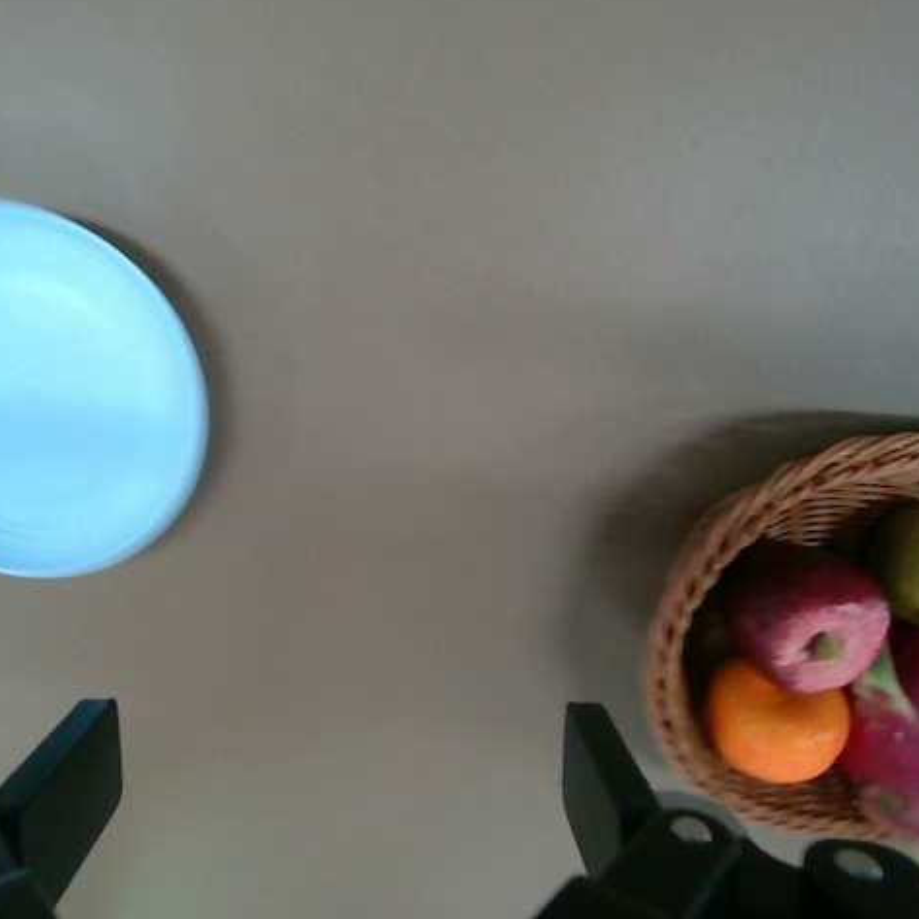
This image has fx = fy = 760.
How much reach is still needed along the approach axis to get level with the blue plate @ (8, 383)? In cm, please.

about 25.0 centimeters

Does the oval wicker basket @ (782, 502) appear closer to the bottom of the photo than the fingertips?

no

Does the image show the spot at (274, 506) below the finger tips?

no

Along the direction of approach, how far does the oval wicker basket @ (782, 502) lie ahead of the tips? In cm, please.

about 20.8 centimeters

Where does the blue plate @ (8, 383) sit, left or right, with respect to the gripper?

left

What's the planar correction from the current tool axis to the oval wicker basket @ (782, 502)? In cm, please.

right: 20.3 centimeters and up: 2.4 centimeters

